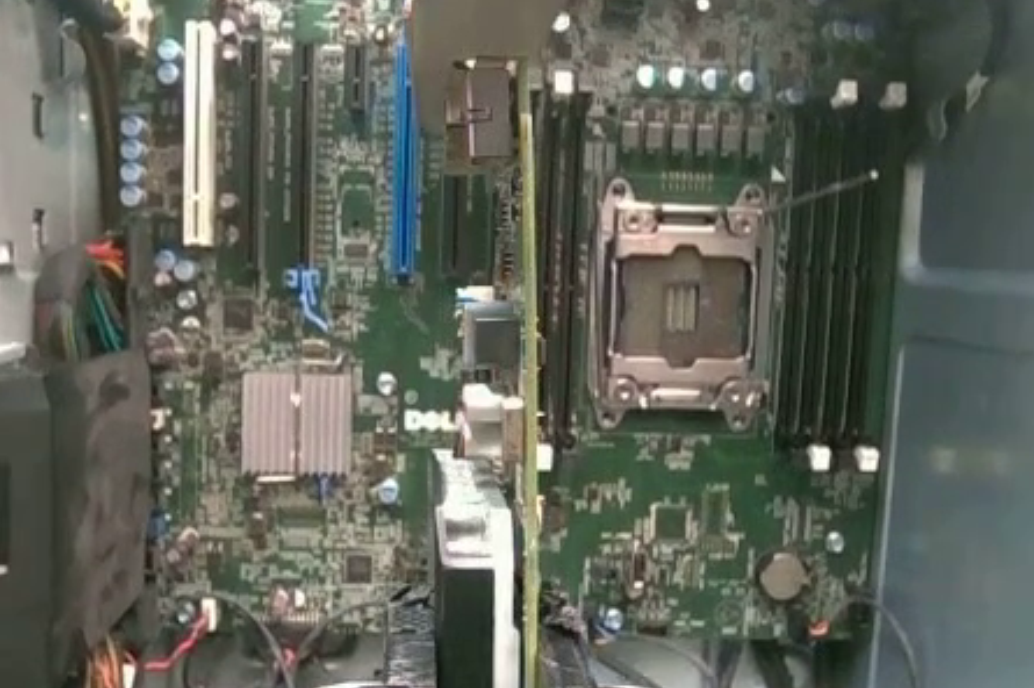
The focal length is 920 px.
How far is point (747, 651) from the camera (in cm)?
41.1
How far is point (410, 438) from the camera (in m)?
0.38
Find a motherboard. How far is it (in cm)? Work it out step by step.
Position in the image: (328, 277)
Edge pixels: (132, 303), (893, 260)
Span in pixels = √((893 − 132)² + (303 − 260)²) = 762 px
Actual span ≈ 31.3 cm
Distance = focal length × actual span ÷ span in pixels = 920 × 31.3 ÷ 762 = 37.8 cm
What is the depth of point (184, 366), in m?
0.38
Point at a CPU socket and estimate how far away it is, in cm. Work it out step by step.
Position in the image: (679, 340)
Edge pixels: (676, 411), (686, 206)
Span in pixels = √((686 − 676)² + (411 − 206)²) = 205 px
Actual span ≈ 8.4 cm
Distance = focal length × actual span ÷ span in pixels = 920 × 8.4 ÷ 205 = 37.7 cm
